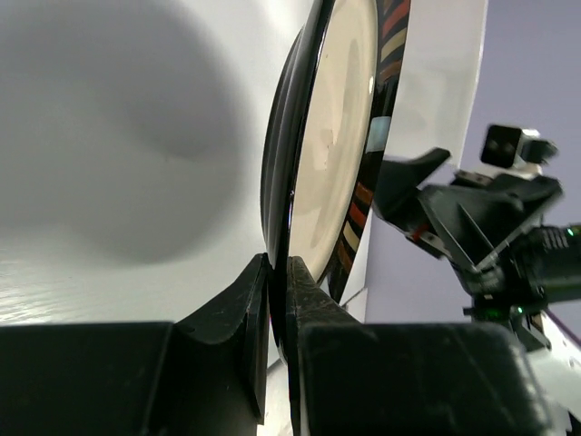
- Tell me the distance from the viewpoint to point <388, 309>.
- approximately 0.838 m
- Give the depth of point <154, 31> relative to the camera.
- approximately 0.181 m
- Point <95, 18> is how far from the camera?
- approximately 0.151 m
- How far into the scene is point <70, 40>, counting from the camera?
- approximately 0.142 m
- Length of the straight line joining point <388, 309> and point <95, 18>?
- approximately 0.808 m
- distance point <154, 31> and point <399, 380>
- approximately 0.204 m
